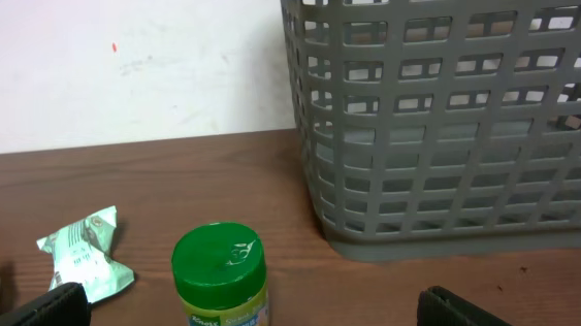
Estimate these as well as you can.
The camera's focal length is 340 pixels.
Question: For someone standing across from the camera and looking straight back at it, is the green-lidded jar near (218, 261) to the left or right of the green packet near (78, 245)?
Answer: Left

Question: When the green packet near (78, 245) and the green-lidded jar near (218, 261) are slid together sideways, which edge of the green-lidded jar near (218, 261) makes contact, right or left?
Answer: Left

